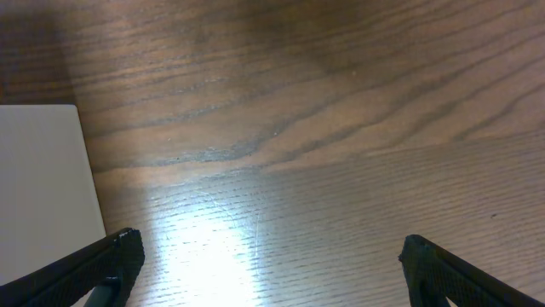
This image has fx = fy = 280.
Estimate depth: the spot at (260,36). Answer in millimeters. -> 190 millimeters
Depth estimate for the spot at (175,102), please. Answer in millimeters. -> 196 millimeters
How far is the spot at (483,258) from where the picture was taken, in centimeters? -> 22.2 centimeters
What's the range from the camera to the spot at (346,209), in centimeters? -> 21.2 centimeters
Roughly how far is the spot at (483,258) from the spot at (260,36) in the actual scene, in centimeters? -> 24.7 centimeters
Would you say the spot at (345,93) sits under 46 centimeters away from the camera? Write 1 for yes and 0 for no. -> 1
